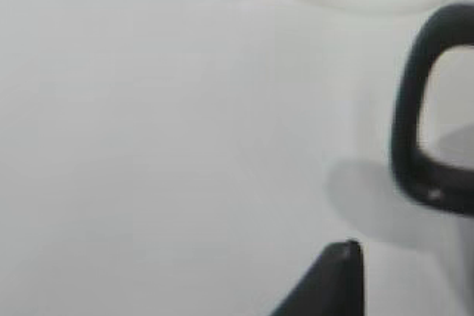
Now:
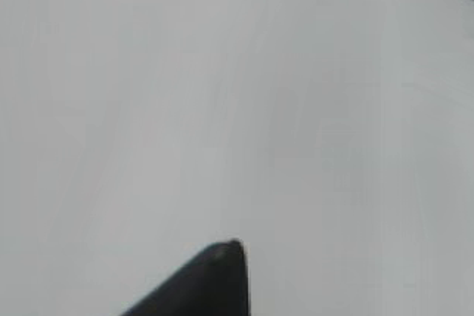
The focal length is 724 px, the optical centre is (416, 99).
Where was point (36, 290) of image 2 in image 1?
out of view
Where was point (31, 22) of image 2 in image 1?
out of view
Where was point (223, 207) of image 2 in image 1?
out of view
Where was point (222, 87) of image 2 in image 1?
out of view
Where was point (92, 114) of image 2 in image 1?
out of view
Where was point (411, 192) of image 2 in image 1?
out of view
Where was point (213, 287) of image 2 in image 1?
on the gripper
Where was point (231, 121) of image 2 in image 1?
out of view
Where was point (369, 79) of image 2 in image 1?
out of view
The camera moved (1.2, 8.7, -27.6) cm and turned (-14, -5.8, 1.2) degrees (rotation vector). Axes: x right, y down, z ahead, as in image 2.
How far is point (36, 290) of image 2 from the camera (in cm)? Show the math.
Match in image 1: out of view, so can't triangulate
Depth ≈ 30.4 cm
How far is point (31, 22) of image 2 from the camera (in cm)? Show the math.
Match in image 1: out of view, so can't triangulate
Depth ≈ 41.2 cm
